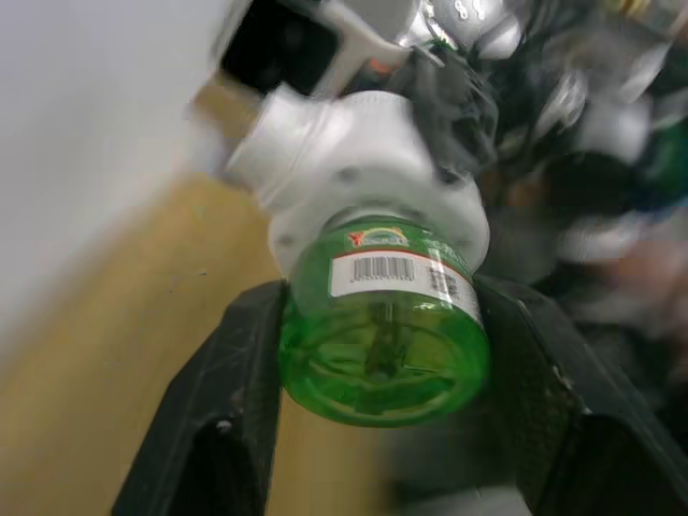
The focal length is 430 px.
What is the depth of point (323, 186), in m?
0.106
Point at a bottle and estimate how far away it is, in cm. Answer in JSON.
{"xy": [381, 334], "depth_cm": 8.0}
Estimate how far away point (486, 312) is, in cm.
8.8
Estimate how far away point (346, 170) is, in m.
0.103
